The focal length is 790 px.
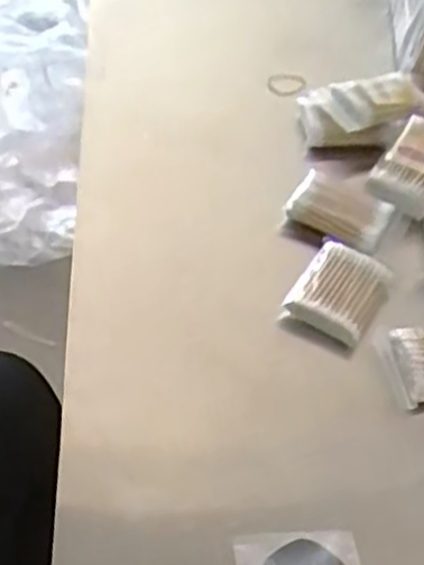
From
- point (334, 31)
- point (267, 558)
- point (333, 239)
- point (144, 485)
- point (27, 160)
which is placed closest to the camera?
point (267, 558)

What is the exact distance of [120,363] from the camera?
0.534 meters

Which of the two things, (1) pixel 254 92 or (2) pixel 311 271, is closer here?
(2) pixel 311 271

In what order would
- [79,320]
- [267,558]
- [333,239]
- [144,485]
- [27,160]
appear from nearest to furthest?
[267,558]
[144,485]
[79,320]
[333,239]
[27,160]

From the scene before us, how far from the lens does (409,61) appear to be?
758 mm

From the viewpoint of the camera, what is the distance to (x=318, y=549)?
41.5 cm

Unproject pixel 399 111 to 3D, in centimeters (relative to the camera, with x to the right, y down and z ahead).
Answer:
(16.5, -14.8, 72.3)

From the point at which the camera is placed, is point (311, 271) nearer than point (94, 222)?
Yes

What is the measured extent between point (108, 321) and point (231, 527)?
177 mm

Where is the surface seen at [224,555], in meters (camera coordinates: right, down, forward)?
(0.008, 0.166, 0.467)

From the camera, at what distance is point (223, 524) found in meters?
0.470

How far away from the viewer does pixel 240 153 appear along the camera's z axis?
924mm

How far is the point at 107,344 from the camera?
1.796 ft

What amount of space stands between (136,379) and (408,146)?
320 mm

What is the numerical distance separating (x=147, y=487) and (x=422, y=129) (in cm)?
39.7

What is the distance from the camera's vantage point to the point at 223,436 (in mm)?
506

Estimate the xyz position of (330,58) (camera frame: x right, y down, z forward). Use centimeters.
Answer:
(13.0, -24.4, 91.3)

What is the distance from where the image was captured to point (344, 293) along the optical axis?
1.934ft

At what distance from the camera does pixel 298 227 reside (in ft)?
2.165

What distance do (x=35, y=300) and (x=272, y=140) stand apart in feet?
1.337

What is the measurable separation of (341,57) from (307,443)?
534 millimetres

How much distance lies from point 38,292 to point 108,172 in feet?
1.244

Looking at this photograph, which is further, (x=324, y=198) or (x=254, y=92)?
(x=254, y=92)
